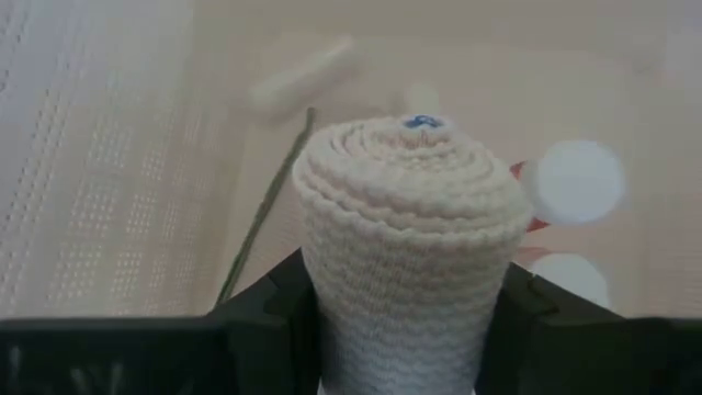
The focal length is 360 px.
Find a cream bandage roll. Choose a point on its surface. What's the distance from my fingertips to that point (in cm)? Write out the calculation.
Where the fingertips would meet: at (386, 258), depth: about 10.9 cm
Cream bandage roll: at (408, 221), depth: about 5.9 cm
Forward = object depth - fingertip depth = 5.9 - 10.9 = -5.0 cm
Right of the fingertips: about -0.1 cm
Down from the fingertips: about -1.5 cm
Total distance = sqrt(forward^2 + right^2 + down^2) = sqrt((-5.0)^2 + (-0.1)^2 + (-1.5)^2) = 5.2 cm
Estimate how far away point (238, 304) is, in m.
0.065
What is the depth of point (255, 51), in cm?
26.5
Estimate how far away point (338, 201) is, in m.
0.062
